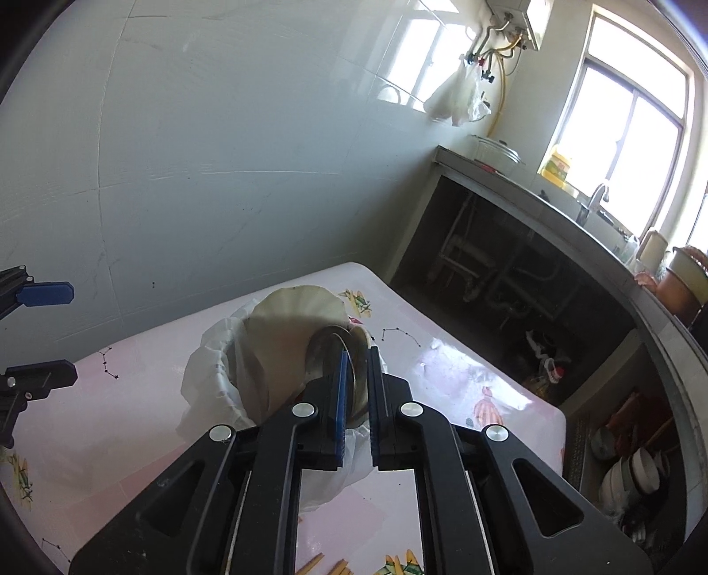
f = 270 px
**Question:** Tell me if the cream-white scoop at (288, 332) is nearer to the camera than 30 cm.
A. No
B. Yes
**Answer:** B.

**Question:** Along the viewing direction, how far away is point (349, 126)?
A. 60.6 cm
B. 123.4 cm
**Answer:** A.

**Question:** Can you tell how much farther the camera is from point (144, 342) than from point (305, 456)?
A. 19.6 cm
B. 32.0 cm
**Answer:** A.

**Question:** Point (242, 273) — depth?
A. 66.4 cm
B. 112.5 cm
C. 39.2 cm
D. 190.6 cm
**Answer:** A.

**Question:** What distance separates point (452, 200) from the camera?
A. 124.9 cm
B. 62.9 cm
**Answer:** A.

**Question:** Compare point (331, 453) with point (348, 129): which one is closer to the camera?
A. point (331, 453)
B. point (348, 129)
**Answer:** A.

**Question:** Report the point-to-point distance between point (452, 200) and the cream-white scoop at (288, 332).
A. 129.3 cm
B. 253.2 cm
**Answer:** A.

